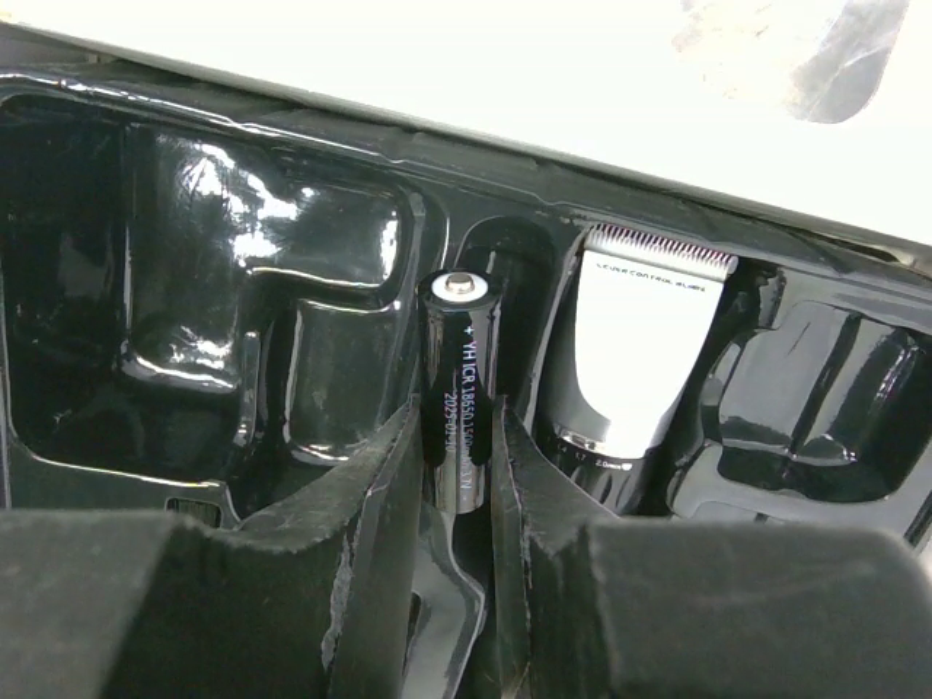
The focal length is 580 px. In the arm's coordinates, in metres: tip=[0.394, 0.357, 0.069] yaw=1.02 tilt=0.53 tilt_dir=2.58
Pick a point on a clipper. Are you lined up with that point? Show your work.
Clipper: at (632, 341)
Where the gripper would land: (456, 417)
Error right in the picture ≈ 0.046 m
Error up in the picture ≈ 0.018 m
Picture right, in the arm's axes = (cos(yaw), sin(yaw)) = (cos(1.02), sin(1.02)) = (0.523, 0.852)
Picture up, in the arm's axes = (-sin(yaw), cos(yaw)) = (-0.852, 0.523)
Move = error right * picture right + error up * picture up = 0.046 * (0.523, 0.852) + 0.018 * (-0.852, 0.523) = (0.009, 0.049) m
New position = tip + move = (0.394, 0.357) + (0.009, 0.049) = (0.403, 0.406) m
Distance to move = sqrt(0.009^2 + 0.049^2) = 0.050 m
Lined up (within 0.02 m)? 0.050 >= 0.02, so no
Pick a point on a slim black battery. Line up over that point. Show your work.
Slim black battery: at (462, 351)
Where the gripper would land: (456, 417)
Error right in the picture ≈ 0.003 m
Error up in the picture ≈ 0.025 m
Picture right, in the arm's axes = (cos(yaw), sin(yaw)) = (cos(1.02), sin(1.02)) = (0.523, 0.852)
Picture up, in the arm's axes = (-sin(yaw), cos(yaw)) = (-0.852, 0.523)
Move = error right * picture right + error up * picture up = 0.003 * (0.523, 0.852) + 0.025 * (-0.852, 0.523) = (-0.020, 0.016) m
New position = tip + move = (0.394, 0.357) + (-0.020, 0.016) = (0.374, 0.373) m
Distance to move = sqrt((-0.020)^2 + 0.016^2) = 0.026 m
Lined up already (within 0.02 m)? 0.026 >= 0.02, so no
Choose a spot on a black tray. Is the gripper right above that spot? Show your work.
Black tray: at (190, 206)
Where the gripper would land: (456, 417)
Error right in the picture ≈ -0.079 m
Error up in the picture ≈ 0.050 m
Picture right, in the arm's axes = (cos(yaw), sin(yaw)) = (cos(1.02), sin(1.02)) = (0.523, 0.852)
Picture up, in the arm's axes = (-sin(yaw), cos(yaw)) = (-0.852, 0.523)
Move = error right * picture right + error up * picture up = -0.079 * (0.523, 0.852) + 0.050 * (-0.852, 0.523) = (-0.084, -0.041) m
New position = tip + move = (0.394, 0.357) + (-0.084, -0.041) = (0.310, 0.316) m
Distance to move = sqrt((-0.084)^2 + (-0.041)^2) = 0.093 m
Lined up (within 0.02 m)? 0.093 >= 0.02, so no
